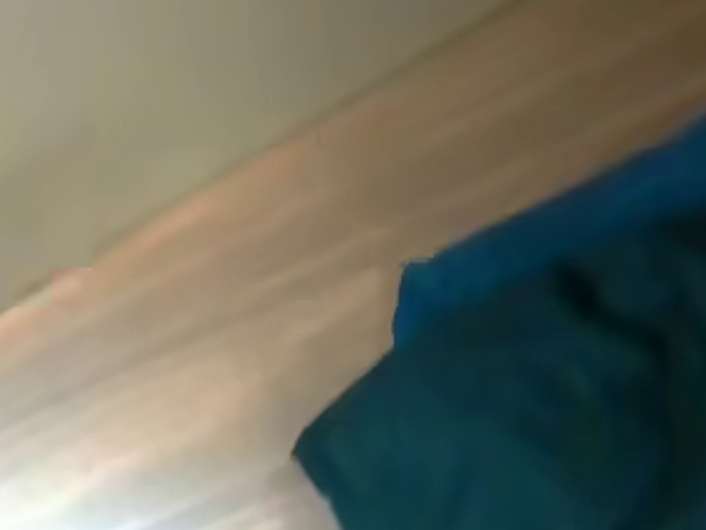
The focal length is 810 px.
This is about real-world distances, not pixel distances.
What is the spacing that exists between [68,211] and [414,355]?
29.6cm

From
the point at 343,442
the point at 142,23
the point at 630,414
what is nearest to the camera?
the point at 630,414

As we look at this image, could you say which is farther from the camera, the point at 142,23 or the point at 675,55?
the point at 675,55

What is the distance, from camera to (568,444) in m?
0.370

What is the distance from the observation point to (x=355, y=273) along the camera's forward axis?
0.543 meters

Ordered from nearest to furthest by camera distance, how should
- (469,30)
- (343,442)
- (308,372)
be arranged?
1. (343,442)
2. (308,372)
3. (469,30)

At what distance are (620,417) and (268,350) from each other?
0.246 meters

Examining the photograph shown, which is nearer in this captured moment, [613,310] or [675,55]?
[613,310]

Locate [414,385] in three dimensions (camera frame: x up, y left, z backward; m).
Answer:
(-0.060, -0.029, -0.406)

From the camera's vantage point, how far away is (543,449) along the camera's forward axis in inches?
14.66

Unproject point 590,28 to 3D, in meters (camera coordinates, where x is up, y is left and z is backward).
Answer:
(0.155, -0.153, -0.555)

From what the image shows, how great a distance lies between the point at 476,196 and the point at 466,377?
173 millimetres

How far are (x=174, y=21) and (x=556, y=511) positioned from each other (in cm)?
33.4

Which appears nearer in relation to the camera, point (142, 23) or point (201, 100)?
point (142, 23)

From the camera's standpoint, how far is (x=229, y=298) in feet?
1.863

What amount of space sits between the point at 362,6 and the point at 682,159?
0.212 m

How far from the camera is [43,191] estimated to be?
0.540 metres

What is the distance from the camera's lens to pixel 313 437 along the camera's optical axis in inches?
16.66

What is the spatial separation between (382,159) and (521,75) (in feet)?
0.349

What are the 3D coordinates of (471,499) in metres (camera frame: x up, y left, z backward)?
(-0.108, -0.053, -0.378)

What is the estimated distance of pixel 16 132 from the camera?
485 millimetres

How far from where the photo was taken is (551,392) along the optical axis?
1.243ft

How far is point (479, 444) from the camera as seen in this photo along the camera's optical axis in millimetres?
381
